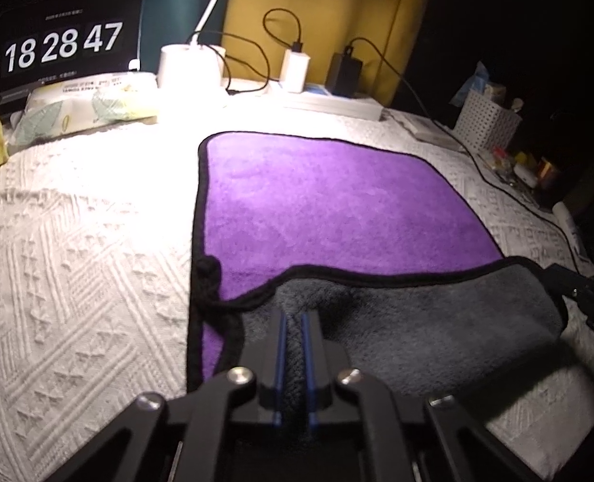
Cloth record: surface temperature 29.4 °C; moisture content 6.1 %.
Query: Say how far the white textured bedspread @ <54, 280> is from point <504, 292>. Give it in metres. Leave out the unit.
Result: 0.329
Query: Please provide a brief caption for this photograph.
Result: Robot gripper beside a partly folded cloth
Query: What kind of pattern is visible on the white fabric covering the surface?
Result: Raised geometric lines and triangles
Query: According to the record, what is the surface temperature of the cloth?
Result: 29.4 °C
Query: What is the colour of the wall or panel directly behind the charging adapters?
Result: It is yellow.
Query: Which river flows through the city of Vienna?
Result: The Danube
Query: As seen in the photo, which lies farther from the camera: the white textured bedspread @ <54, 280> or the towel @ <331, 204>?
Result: towel
